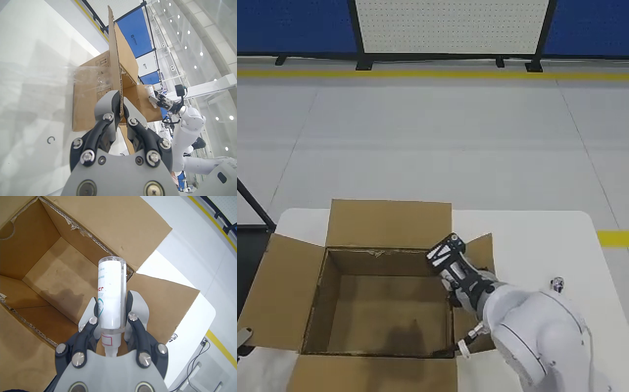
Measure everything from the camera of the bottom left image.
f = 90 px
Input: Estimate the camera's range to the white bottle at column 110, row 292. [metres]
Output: Approximately 0.101 metres.
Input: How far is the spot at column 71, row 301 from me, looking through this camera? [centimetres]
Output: Approximately 32.7 centimetres.
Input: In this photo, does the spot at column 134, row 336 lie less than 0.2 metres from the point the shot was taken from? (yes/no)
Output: Yes.
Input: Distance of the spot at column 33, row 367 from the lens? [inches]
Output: Approximately 6.0 inches.
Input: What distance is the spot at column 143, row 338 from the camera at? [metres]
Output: Approximately 0.070 metres.
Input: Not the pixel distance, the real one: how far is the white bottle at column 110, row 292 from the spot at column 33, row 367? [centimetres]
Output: Approximately 20.5 centimetres.
